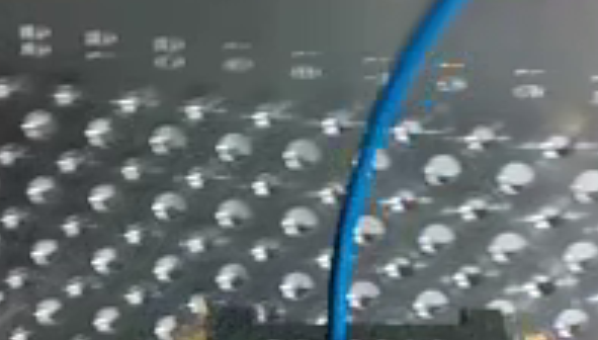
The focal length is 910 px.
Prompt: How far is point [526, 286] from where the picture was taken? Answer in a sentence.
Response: The estimated depth of point [526, 286] from the camera is 9.9 inches.

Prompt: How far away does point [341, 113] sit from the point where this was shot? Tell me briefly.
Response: Looking through the camera, point [341, 113] is about 10.0 inches away.

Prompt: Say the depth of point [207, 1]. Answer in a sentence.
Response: In this image, the depth of point [207, 1] is roughly 10.1 inches.

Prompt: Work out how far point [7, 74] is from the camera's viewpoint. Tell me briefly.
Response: Judging by eye, point [7, 74] is 10.9 inches from the camera.

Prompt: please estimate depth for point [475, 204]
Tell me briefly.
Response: The image puts point [475, 204] at a depth of 9.9 inches.

